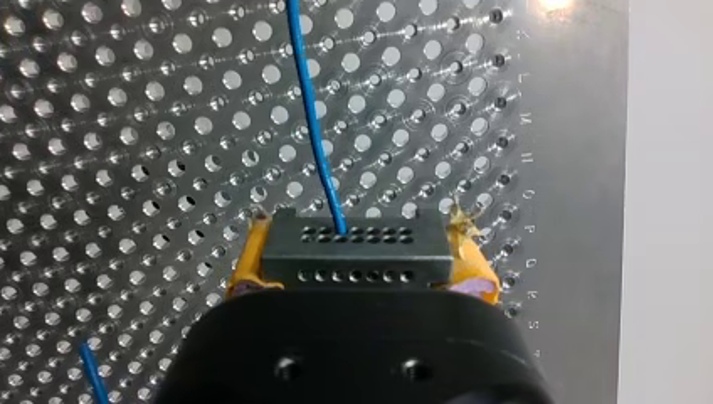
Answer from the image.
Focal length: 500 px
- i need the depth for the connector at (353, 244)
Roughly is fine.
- 0.12 m
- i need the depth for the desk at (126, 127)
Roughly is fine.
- 0.26 m
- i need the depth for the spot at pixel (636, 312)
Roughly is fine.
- 0.30 m
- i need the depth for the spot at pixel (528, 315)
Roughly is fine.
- 0.29 m
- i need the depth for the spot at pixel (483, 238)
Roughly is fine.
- 0.28 m
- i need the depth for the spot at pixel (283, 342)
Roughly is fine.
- 0.08 m
